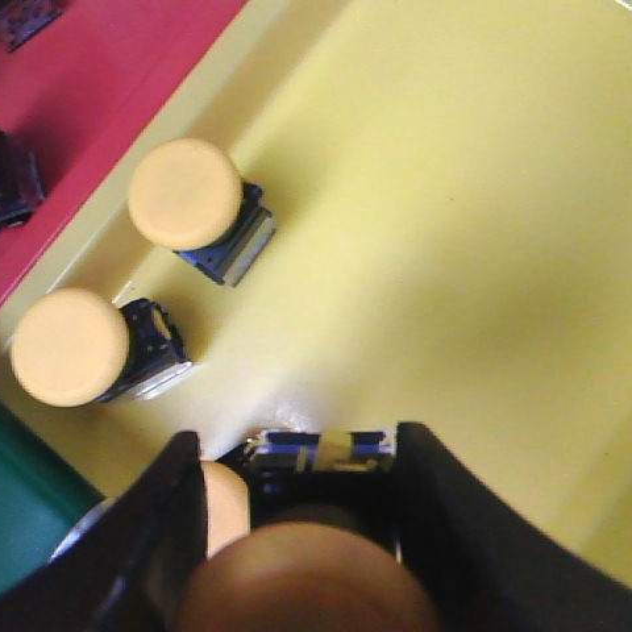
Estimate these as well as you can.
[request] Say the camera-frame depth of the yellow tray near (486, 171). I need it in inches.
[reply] 11.1 in, roughly.
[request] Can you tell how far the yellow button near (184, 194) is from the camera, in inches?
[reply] I'd estimate 8.5 in.
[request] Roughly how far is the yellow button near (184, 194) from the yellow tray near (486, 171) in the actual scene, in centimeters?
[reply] About 13.8 cm.
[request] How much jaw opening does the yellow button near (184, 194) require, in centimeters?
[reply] It's about 3.7 cm across.
